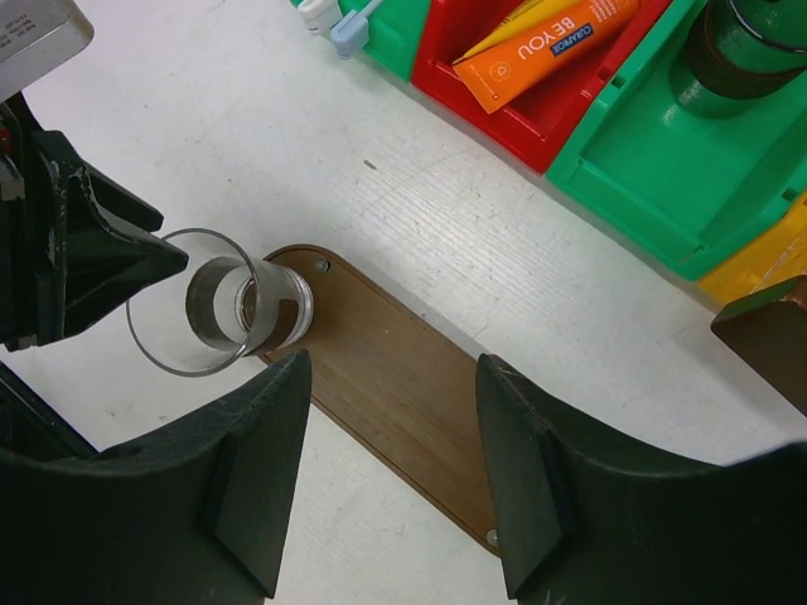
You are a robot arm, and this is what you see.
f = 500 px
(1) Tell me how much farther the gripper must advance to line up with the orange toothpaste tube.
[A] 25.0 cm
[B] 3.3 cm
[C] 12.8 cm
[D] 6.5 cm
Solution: A
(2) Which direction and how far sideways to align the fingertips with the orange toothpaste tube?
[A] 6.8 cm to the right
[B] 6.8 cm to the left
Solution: A
